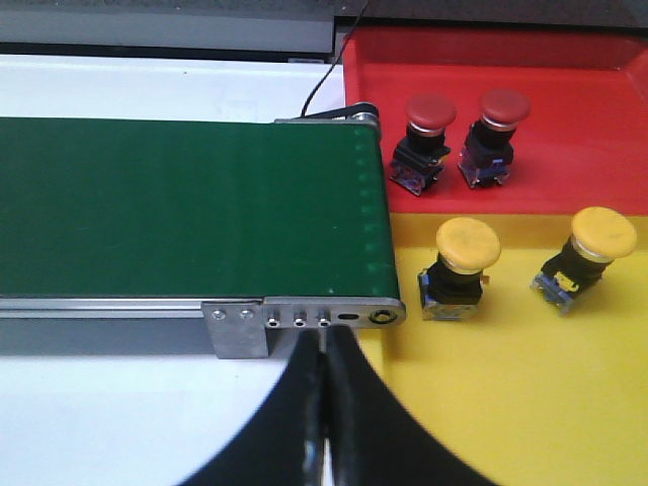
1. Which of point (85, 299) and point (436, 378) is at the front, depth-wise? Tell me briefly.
For point (85, 299) versus point (436, 378), closer to the camera is point (85, 299).
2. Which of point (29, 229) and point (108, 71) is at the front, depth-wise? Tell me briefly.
For point (29, 229) versus point (108, 71), closer to the camera is point (29, 229).
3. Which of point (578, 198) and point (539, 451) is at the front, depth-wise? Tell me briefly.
For point (578, 198) versus point (539, 451), closer to the camera is point (539, 451).
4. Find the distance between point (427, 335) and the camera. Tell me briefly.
Along the camera's viewing axis, point (427, 335) is 13.3 in out.
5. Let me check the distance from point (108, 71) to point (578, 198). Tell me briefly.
distance from point (108, 71) to point (578, 198) is roughly 18.7 in
